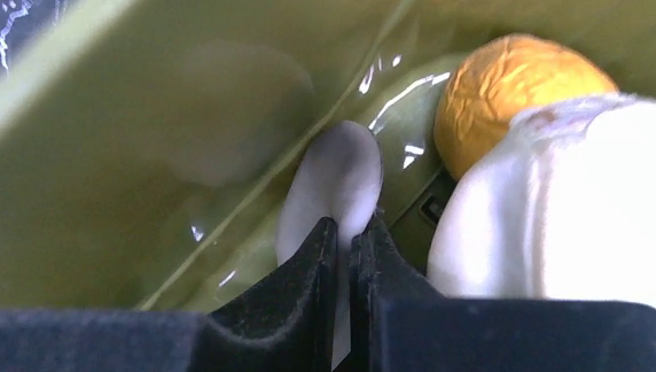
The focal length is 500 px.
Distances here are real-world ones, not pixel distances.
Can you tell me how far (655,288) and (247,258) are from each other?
0.157 meters

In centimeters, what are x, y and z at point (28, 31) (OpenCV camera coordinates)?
(-13.2, -6.8, 22.9)

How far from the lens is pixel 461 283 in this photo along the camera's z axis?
0.321ft

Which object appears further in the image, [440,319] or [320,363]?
[320,363]

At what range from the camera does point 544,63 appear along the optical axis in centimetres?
13.9

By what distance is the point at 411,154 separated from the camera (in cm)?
19.8

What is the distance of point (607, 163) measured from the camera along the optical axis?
0.084 metres

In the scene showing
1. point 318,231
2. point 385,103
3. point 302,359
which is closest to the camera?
point 302,359

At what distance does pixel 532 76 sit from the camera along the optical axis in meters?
0.138

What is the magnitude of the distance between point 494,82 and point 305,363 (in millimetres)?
105

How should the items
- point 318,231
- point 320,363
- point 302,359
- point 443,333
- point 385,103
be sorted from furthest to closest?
point 385,103, point 318,231, point 320,363, point 302,359, point 443,333

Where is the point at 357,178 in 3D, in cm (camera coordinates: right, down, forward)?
(0.9, -0.2, 14.8)

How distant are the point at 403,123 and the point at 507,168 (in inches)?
4.05

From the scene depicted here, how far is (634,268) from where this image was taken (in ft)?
0.252

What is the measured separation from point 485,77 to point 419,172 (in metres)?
0.059

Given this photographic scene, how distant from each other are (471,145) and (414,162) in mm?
51

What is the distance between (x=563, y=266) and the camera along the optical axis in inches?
3.12

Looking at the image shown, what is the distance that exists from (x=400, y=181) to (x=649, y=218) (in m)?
0.122

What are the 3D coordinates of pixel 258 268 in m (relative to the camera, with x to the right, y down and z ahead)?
(-0.027, 0.033, 0.206)

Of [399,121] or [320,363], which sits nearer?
[320,363]

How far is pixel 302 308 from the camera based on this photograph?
0.258 ft

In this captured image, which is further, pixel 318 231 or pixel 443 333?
pixel 318 231

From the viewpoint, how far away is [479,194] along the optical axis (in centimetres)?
10.1
